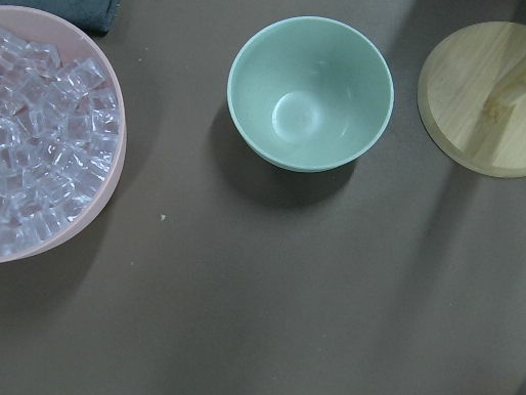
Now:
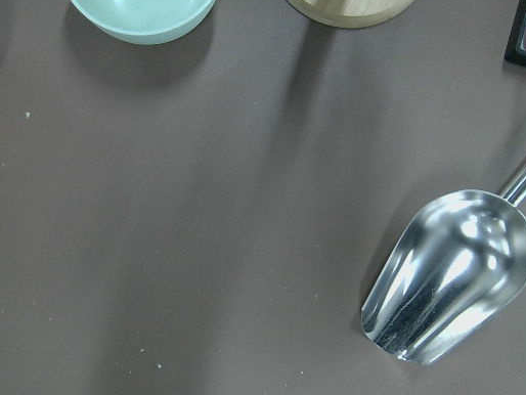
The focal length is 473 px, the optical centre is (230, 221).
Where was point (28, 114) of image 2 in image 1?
[163, 217]
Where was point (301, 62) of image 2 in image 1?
[441, 204]
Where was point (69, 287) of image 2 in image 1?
out of view
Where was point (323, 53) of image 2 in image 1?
[465, 198]
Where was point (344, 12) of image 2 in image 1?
[493, 162]
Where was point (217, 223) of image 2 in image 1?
[341, 358]
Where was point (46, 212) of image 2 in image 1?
[169, 319]
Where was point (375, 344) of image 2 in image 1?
out of view
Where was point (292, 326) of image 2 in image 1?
out of view
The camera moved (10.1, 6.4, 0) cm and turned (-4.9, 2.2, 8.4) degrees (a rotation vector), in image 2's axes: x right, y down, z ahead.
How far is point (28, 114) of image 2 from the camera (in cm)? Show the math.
Match in image 1: (163, 217)
Lens distortion: small
Without the rotation = (163, 217) rotated by (4.9, -2.2, -8.4) degrees = (141, 188)
Parallax in x = 141 - 28 = 113 px
Pixels from centre = 141 - 230 = -89 px
Depth = (focal length × move right - pixels from centre × move ahead) / parallax = (473 × 10.1 - (-89) × 0) / 113 = (4777.3 - 0) / 113 = 4777.3 / 113 = 42.3 cm
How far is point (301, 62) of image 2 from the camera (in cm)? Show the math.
Match in image 1: (441, 204)
Lens distortion: small
Without the rotation = (441, 204) rotated by (4.9, -2.2, -8.4) degrees = (414, 135)
Parallax in x = 414 - 301 = 113 px
Pixels from centre = 414 - 230 = 184 px
Depth = (focal length × move right - pixels from centre × move ahead) / parallax = (473 × 10.1 - 184 × 0) / 113 = (4777.3 - 0) / 113 = 4777.3 / 113 = 42.3 cm
